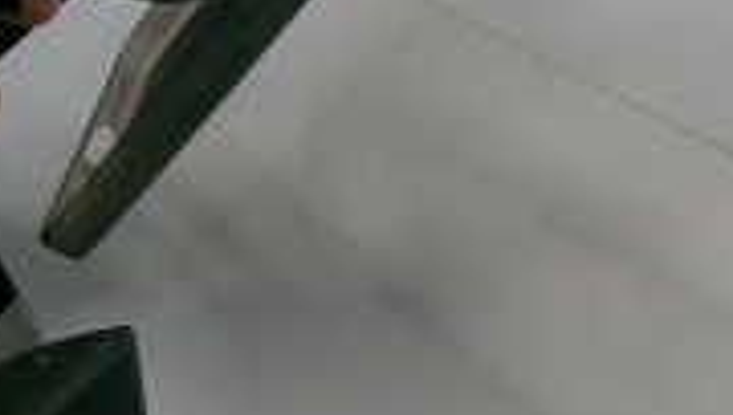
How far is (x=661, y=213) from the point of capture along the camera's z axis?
0.779 feet

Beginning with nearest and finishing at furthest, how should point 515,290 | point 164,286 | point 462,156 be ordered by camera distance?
point 515,290
point 462,156
point 164,286

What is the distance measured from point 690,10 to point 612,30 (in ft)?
0.085

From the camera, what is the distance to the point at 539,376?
0.748 ft

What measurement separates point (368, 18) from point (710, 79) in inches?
6.10

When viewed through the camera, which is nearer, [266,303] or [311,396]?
[311,396]

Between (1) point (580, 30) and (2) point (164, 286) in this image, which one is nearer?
(1) point (580, 30)

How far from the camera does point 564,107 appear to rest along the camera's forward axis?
28.2 centimetres

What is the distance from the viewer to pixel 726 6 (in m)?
0.272

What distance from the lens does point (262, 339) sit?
29.4 cm

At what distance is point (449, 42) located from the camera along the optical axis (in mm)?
335

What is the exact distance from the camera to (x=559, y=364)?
0.744 feet

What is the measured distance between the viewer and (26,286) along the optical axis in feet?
1.261

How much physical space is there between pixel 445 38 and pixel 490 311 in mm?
126

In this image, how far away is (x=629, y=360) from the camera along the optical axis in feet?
0.709

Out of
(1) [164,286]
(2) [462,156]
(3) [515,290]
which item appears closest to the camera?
(3) [515,290]

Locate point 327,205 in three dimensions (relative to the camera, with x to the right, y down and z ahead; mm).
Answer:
(-12, 0, 316)

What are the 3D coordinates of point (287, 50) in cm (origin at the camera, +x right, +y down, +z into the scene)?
(-3.1, -6.4, 38.6)

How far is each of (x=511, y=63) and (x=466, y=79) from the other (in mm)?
17

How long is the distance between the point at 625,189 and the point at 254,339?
12.9 centimetres

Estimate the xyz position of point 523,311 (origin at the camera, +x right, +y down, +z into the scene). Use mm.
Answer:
(44, 29, 244)

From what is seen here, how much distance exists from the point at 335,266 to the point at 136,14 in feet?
0.765
